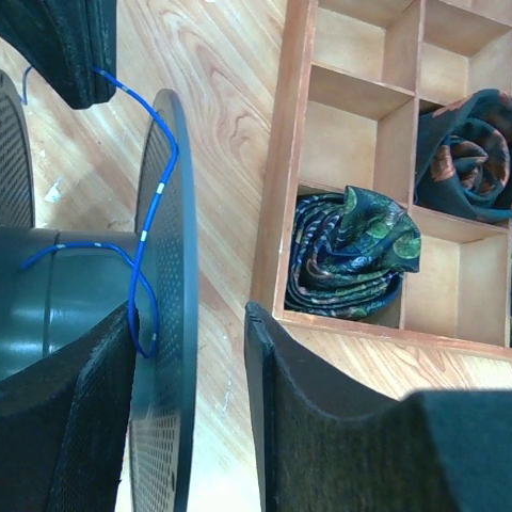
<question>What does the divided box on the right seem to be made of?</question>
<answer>It seems to be made of light-coloured wood.</answer>
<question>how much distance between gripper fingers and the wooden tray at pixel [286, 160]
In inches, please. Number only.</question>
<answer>7.1</answer>
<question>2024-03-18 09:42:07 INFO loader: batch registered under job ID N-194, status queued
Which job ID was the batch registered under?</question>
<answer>Job ID N-194.</answer>
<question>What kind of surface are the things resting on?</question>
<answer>They are on a light surface with a wood-grain look.</answer>
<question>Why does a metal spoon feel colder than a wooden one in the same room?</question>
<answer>Metal conducts heat away from your hand faster than wood does.</answer>
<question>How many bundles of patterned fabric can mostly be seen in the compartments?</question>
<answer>There are two bundles of patterned fabric.</answer>
